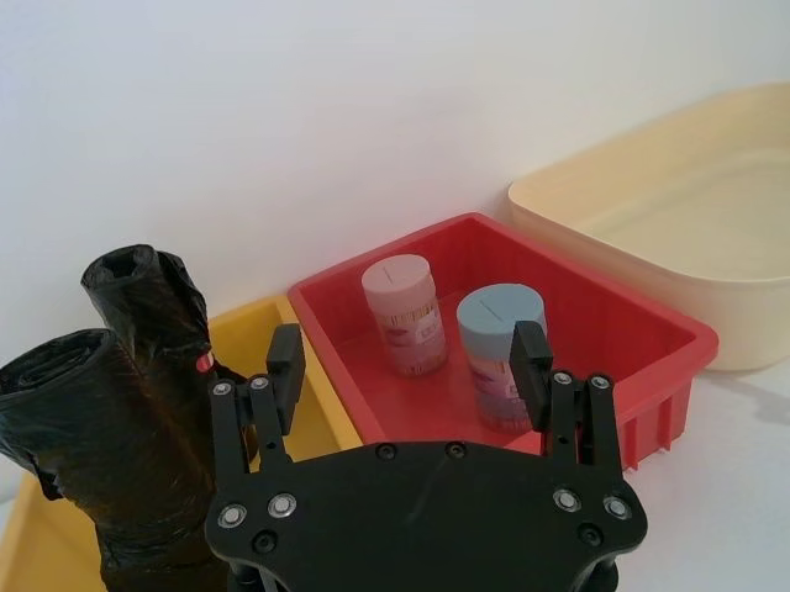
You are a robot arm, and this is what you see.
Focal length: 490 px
Teleop here, how wide is the pink-lidded jar at (399, 286) so I can set the jaws?
[A] 3cm
[B] 5cm
B

Next, the distance between the yellow bin at (47, 548) and the pink-lidded jar at (399, 286).
[A] 26cm
[B] 37cm
A

What's your best estimate of how long the pink-lidded jar at (399, 286) is?
[A] 6cm
[B] 9cm
B

For my depth test, please say which of the yellow bin at (47, 548) and the garbage bag at (83, 426) is the farther object.
[A] the yellow bin
[B] the garbage bag
A

